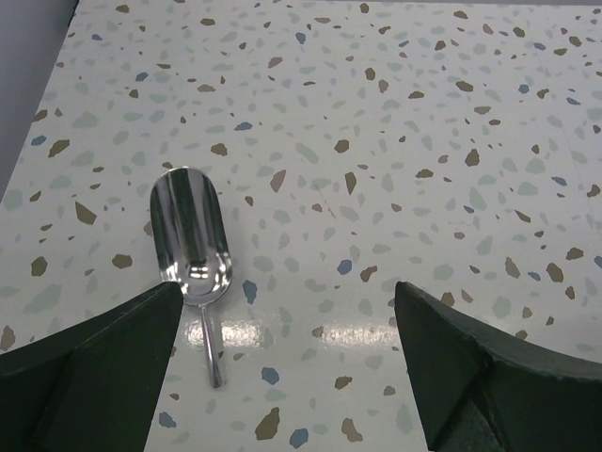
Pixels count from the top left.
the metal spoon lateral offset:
Left: 8.2 centimetres
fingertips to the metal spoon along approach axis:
10.1 centimetres
